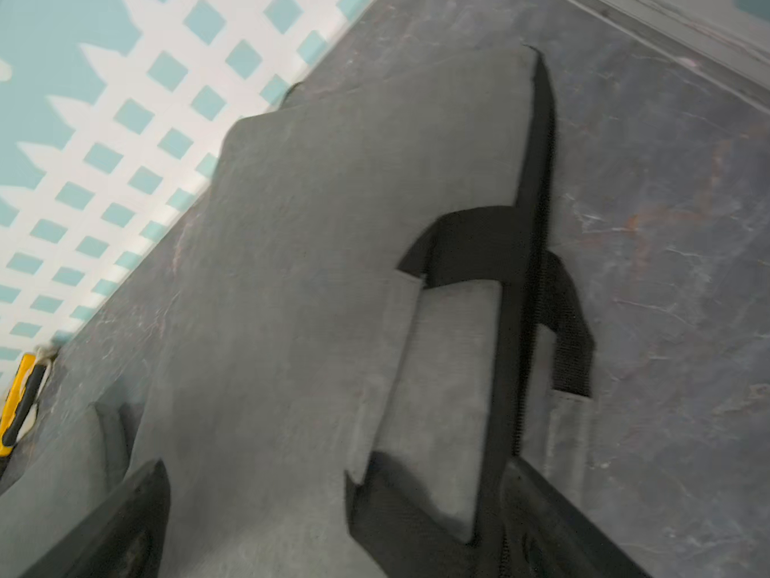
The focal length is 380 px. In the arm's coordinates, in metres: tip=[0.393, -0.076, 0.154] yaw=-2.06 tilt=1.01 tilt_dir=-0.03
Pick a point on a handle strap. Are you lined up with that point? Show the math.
Handle strap: pixel (397, 528)
Spot straight below the gripper: (498, 470)
Error right in the picture: about -0.046 m
Error up in the picture: about -0.027 m
Picture right, in the arm's axes = (cos(yaw), sin(yaw)) = (cos(-2.06), sin(-2.06)) = (-0.470, -0.883)
Picture up, in the arm's axes = (-sin(yaw), cos(yaw)) = (0.883, -0.470)
Move = error right * picture right + error up * picture up = -0.046 * (-0.470, -0.883) + (-0.027) * (0.883, -0.470) = (-0.002, 0.053) m
Goal = tip + move = (0.393, -0.076) + (-0.002, 0.053) = (0.391, -0.023) m
Length of the move = sqrt((-0.002)^2 + 0.053^2) = 0.053 m
Lined up (within 0.02 m)? 0.053 >= 0.02, so no
